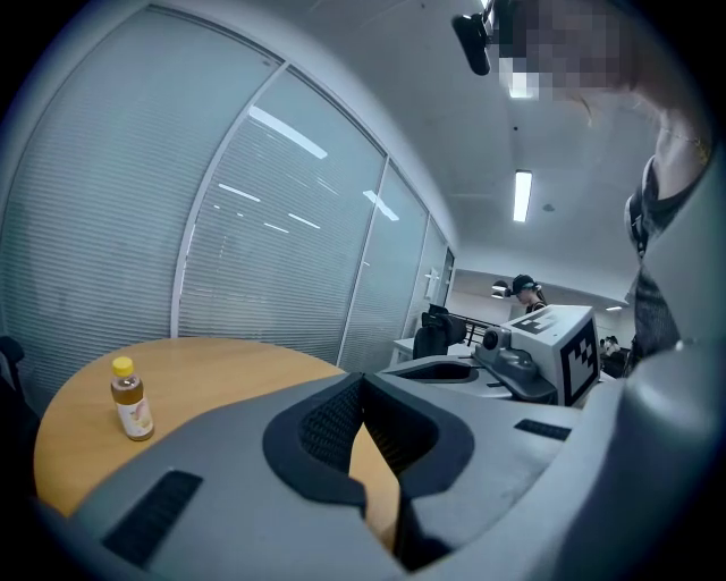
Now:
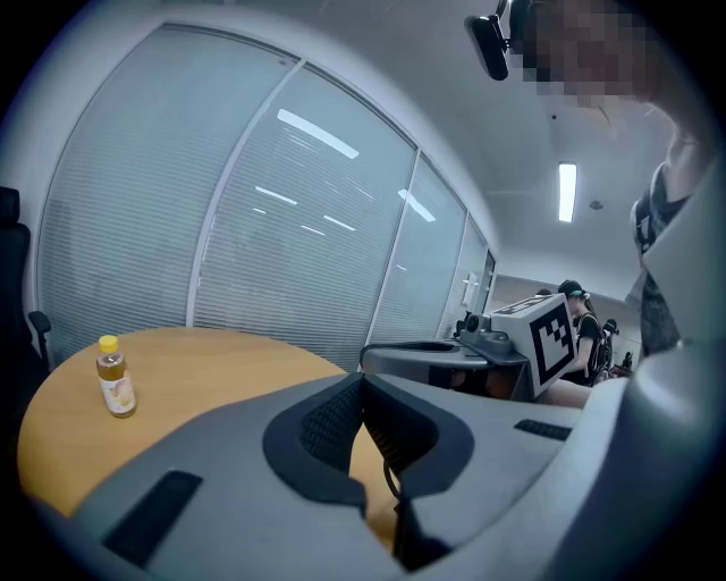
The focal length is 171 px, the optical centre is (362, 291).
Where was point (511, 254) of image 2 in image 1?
[469, 251]
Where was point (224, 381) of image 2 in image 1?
[227, 386]
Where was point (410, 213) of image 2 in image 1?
[378, 216]
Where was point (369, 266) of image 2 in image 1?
[342, 266]
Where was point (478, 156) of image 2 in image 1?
[441, 161]
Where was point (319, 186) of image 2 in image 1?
[297, 191]
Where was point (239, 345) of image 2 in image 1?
[228, 350]
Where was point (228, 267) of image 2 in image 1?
[209, 272]
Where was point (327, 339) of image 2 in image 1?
[306, 338]
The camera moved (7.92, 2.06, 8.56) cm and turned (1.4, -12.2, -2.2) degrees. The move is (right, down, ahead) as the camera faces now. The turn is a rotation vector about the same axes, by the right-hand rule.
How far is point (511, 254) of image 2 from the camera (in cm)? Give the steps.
Same point in image 1: (469, 251)
Lens distortion: too large to triangulate
Estimated depth ≈ 293.6 cm
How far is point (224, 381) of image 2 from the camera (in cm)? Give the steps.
Same point in image 1: (227, 386)
Lens distortion: too large to triangulate
Estimated depth ≈ 39.6 cm
